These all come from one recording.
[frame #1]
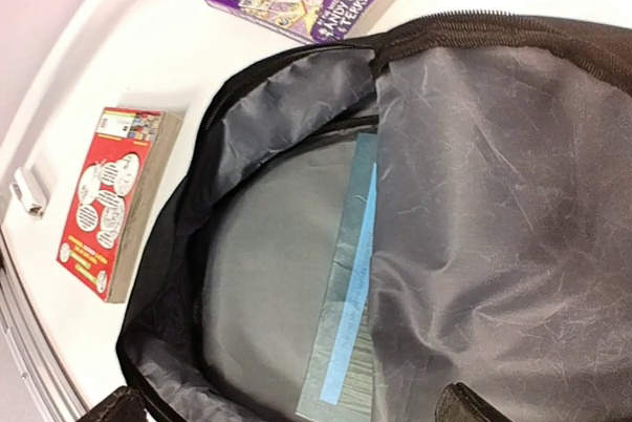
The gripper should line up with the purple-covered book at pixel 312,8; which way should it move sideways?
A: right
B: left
A
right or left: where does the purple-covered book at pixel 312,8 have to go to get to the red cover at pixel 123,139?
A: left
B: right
A
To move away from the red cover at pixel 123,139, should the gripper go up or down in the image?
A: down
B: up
A
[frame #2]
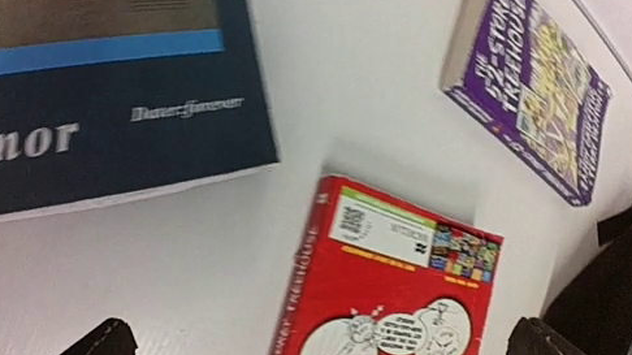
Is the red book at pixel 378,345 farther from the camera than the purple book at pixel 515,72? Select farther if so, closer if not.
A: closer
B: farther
A
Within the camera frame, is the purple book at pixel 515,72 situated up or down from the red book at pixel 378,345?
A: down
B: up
B
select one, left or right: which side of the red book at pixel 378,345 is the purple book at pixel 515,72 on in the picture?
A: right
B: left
A
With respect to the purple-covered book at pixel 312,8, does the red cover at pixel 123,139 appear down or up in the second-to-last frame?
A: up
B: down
B
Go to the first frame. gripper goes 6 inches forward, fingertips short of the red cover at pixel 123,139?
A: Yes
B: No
A
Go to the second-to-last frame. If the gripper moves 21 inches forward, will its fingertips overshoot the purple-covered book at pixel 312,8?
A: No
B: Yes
B
